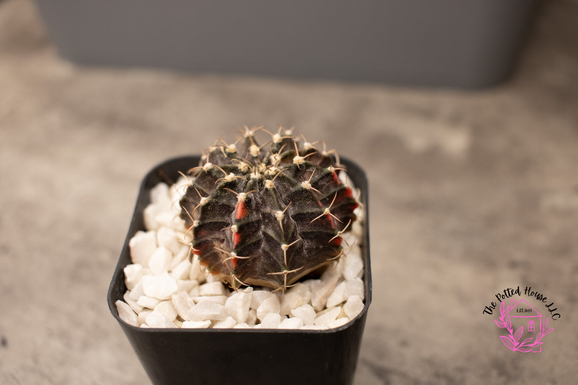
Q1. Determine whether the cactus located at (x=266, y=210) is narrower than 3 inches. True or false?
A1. true

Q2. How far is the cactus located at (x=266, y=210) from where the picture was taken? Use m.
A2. about 0.21 meters

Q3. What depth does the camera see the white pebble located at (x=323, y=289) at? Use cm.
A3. about 23 centimeters

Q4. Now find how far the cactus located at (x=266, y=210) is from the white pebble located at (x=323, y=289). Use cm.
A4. about 3 centimeters

